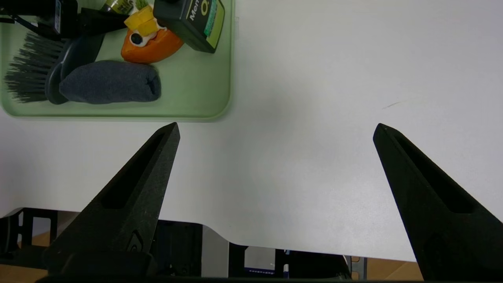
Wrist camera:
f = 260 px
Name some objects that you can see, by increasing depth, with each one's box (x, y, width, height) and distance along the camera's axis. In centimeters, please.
yellow sponge piece: [137, 5, 17, 17], 30.6 cm
yellow sponge piece: [137, 19, 21, 18], 30.9 cm
rolled dark gray cloth: [59, 61, 102, 43], 32.2 cm
orange toy: [121, 29, 63, 35], 33.3 cm
black brush: [4, 33, 101, 71], 34.3 cm
green plastic tray: [0, 0, 235, 120], 35.2 cm

